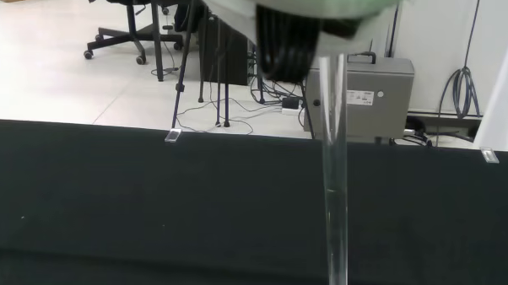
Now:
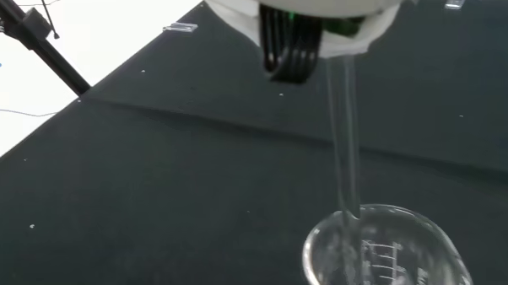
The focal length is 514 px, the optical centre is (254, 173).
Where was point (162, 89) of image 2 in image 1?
out of view
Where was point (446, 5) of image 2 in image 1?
[162, 138]
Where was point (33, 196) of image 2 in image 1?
out of view
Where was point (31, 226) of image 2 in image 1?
out of view
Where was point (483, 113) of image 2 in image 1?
[176, 221]
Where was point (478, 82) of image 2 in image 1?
[177, 197]
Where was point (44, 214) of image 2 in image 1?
out of view
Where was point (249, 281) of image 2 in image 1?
out of view
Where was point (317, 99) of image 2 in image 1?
[52, 220]
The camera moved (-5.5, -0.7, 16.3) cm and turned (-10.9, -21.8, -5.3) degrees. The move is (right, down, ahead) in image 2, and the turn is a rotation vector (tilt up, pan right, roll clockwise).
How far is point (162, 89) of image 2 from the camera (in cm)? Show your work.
Match in image 1: out of view, so can't triangulate
Depth ≈ 57.3 cm
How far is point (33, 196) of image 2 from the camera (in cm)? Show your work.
Match in image 1: out of view, so can't triangulate
Depth ≈ 45.8 cm
